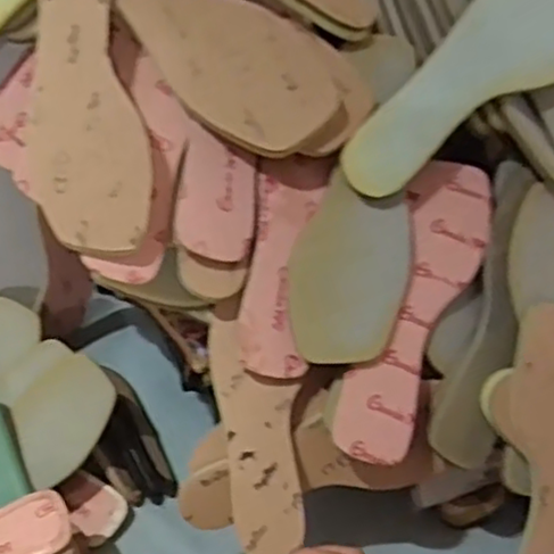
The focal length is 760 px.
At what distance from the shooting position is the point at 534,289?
2.036 ft

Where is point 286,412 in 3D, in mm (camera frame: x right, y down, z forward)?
(6, 103, 574)

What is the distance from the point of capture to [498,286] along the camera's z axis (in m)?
0.621

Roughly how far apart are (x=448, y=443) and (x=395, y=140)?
227mm

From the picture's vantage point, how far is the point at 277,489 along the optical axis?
1.830 ft

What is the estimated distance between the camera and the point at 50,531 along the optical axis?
57.5 centimetres

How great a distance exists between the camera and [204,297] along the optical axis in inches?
22.60

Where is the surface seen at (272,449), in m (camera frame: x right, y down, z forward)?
(-0.003, 0.131, 0.567)

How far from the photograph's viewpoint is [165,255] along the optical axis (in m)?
0.567

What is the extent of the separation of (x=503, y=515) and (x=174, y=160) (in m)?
0.434

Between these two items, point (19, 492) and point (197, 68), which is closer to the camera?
point (197, 68)

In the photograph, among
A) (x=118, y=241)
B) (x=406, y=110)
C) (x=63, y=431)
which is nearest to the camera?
(x=118, y=241)

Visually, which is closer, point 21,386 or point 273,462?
point 273,462

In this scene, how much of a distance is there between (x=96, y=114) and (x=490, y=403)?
14.23 inches

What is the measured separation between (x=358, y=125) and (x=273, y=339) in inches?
6.51

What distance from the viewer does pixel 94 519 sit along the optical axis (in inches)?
26.99

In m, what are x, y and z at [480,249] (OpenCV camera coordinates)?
(0.154, -0.017, 0.628)

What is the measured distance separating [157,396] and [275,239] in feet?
1.026

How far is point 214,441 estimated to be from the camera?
576mm

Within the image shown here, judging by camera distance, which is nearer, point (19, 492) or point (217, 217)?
point (217, 217)

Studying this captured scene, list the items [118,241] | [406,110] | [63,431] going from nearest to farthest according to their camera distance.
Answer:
[118,241] < [406,110] < [63,431]

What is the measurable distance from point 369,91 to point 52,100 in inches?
8.98

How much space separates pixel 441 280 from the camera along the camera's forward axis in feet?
1.998
